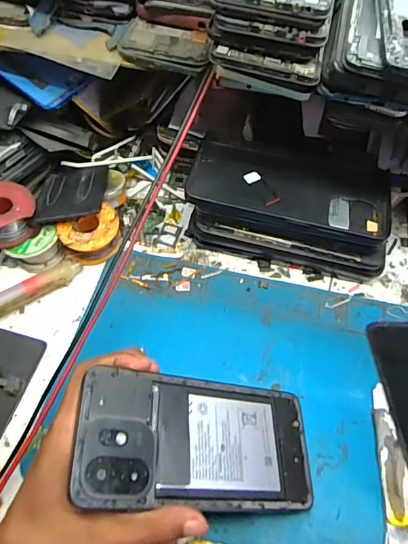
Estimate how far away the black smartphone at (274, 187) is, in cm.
37.4
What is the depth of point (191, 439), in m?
0.273
